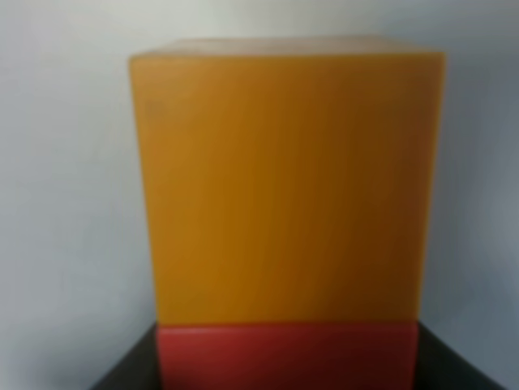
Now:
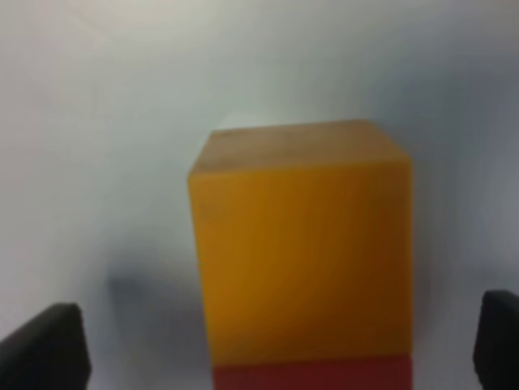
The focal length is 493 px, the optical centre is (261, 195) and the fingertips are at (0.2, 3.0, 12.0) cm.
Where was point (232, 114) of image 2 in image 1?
[206, 26]
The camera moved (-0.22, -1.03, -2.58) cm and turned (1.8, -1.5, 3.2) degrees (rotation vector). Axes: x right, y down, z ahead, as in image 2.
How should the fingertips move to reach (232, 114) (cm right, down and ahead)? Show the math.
In image 1: (206, 26)
Lens distortion: small
Corrected for the turn = (206, 26) rotated by (-1.8, 1.5, -3.2) degrees = (211, 46)
Shift in y = 46 - 114 = -68 px
Pixels from centre = 46 - 195 = -149 px
Depth = (focal length · move down - pixels from centre · move ahead) / shift = (493 · (-1.03) - (-149) · (-2.58)) / (-68) = (-507.79 - 384.42) / (-68) = -892.21 / (-68) = 13.1 cm
Right of the camera = (x - centre x) · depth / focal length = (232 - 261) · 13.1 / 493 = -0.8 cm
Down from the camera = (y - centre y) · depth / focal length = (114 - 195) · 13.1 / 493 = -2.2 cm
From the fingertips = (right, down, depth) - fingertips = (-0.8, -2.2, 13.1) - (0.2, 3.0, 12.0) = (-1.0, -5.2, 1.1) cm
If I closed now, would that point be between the fingertips? no
